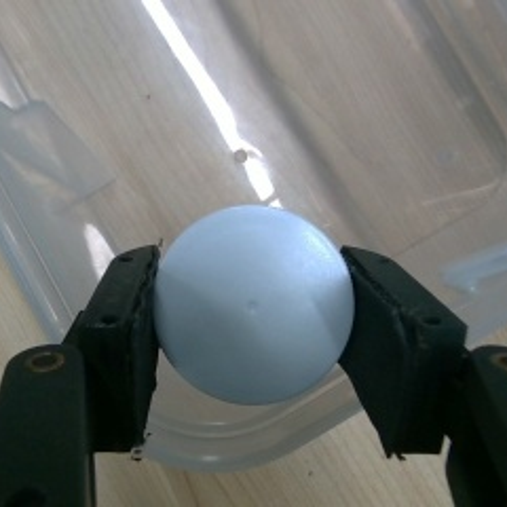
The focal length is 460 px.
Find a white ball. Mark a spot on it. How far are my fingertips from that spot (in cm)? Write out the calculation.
Where the fingertips would meet: at (244, 288), depth ~ 11.2 cm
White ball: at (254, 309), depth ~ 8.6 cm
Ahead = object depth - fingertip depth = 8.6 - 11.2 = -2.6 cm
Right of the fingertips ~ 0.0 cm
Down from the fingertips ~ 0.2 cm
Total distance = sqrt(ahead**2 + right**2 + down**2) = sqrt((-2.6)**2 + 0.0**2 + 0.2**2) = 2.6 cm
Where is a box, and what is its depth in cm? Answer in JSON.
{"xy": [438, 121], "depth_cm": 20.1}
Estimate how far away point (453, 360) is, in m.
0.070
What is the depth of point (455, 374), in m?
0.071
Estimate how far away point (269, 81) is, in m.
0.203
